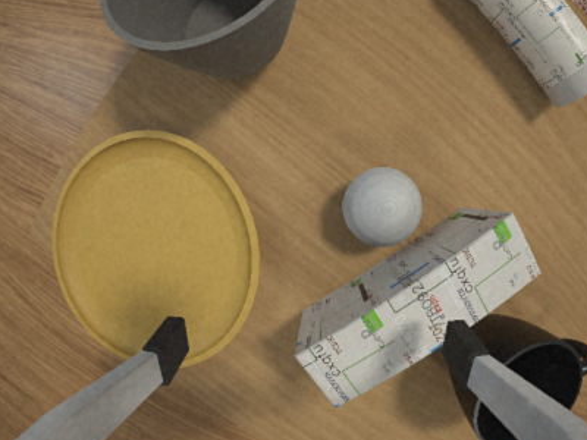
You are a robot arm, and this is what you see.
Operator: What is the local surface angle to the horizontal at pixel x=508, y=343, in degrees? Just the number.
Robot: 89
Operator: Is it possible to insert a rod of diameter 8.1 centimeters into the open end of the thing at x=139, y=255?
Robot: Yes.
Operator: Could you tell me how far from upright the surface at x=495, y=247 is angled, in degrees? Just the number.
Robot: 90
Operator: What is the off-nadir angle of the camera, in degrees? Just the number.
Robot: 7
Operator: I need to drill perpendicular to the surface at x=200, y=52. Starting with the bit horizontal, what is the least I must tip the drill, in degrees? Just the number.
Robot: 4
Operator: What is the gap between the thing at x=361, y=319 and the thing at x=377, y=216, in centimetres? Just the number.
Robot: 0.8
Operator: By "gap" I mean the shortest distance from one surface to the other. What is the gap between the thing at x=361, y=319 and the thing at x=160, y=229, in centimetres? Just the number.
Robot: 3.0
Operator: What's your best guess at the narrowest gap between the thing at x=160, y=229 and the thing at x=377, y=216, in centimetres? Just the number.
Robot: 5.0
